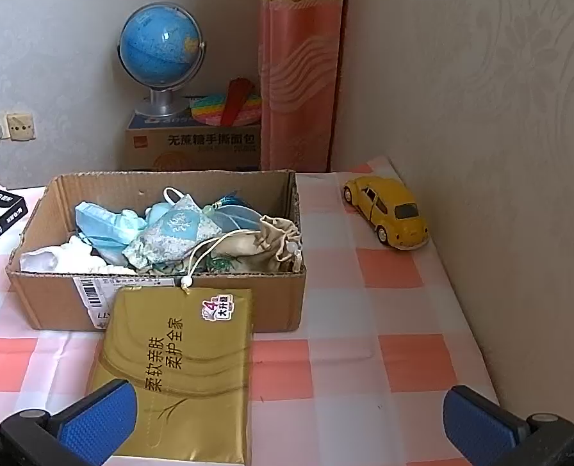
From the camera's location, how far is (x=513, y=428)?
3.47 inches

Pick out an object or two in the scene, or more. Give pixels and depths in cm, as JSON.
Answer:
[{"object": "open cardboard box", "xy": [52, 296], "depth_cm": 32.6}, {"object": "yellow toy car", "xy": [387, 210], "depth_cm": 45.6}, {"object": "patterned blue pouch", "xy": [169, 239], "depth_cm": 36.1}, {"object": "beige drawstring bag", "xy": [273, 242], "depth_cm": 33.2}, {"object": "gold tissue pack", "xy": [179, 374], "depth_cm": 25.9}]

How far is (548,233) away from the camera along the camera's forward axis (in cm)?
27.9

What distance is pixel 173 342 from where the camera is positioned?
0.911 ft

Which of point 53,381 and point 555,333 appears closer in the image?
point 555,333

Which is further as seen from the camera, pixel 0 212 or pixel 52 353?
pixel 0 212

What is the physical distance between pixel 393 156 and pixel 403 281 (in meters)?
0.238

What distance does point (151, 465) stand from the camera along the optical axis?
0.720 ft

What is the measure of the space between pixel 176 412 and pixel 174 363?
1.31 inches

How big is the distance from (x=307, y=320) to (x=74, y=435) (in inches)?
11.58

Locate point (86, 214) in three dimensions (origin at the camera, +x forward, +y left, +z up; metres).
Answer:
(0.394, 0.175, 0.019)

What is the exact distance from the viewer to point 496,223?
34.9 cm

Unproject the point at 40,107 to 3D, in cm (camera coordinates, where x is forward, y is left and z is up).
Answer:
(124.8, 72.7, 38.3)

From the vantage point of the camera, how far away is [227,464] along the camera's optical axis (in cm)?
21.9

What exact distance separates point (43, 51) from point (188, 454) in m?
1.288

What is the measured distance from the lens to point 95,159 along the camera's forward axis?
1.373 meters

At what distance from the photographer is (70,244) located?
38.1 cm

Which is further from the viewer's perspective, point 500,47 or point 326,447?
point 500,47
